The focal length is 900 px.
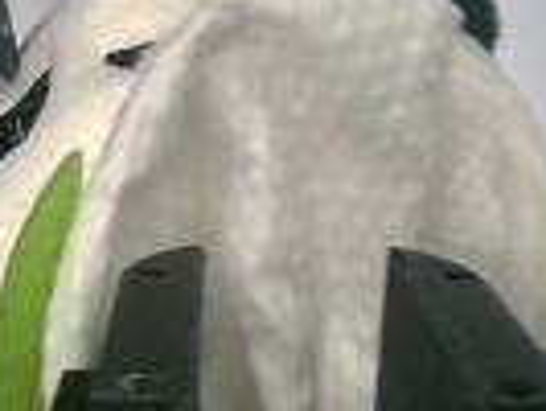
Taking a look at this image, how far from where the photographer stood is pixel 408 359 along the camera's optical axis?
0.303 ft

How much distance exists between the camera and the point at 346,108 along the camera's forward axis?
0.132 meters

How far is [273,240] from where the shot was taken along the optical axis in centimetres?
11.8

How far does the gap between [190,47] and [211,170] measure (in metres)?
0.016

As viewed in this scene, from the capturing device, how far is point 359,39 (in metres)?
0.130

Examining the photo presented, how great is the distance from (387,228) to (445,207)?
0.057 ft

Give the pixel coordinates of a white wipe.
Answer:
(301, 174)

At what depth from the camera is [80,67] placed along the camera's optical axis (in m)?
0.156

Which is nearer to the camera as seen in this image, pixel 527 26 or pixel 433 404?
pixel 433 404

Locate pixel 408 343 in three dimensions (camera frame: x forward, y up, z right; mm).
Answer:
(93, -14, 14)

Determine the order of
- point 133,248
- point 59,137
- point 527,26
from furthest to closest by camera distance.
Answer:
point 527,26
point 59,137
point 133,248

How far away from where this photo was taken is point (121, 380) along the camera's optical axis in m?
0.074

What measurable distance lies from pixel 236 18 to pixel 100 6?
0.056 meters

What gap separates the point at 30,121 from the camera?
156 millimetres

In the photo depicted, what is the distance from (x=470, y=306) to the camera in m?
0.091

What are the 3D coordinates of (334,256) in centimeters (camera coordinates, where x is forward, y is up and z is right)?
(13.3, -0.8, 0.9)

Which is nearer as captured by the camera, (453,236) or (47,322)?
(47,322)
